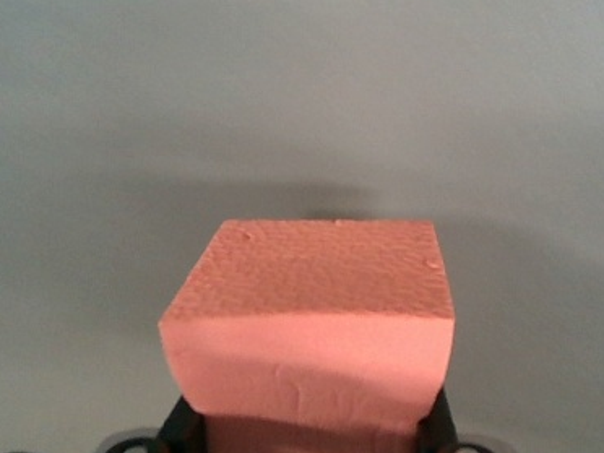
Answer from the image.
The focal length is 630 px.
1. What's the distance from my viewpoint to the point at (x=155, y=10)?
8.3 inches.
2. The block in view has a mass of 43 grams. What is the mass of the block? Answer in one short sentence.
The block has a mass of 43 grams.
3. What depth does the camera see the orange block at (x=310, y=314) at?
5.0 inches.
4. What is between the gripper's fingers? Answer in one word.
Block
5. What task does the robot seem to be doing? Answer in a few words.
Picking up a block
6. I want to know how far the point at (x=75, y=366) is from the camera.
10.2 inches.
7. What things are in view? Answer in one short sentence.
A pinkish-orange block, black gripper parts and a plain grey surface are in view.
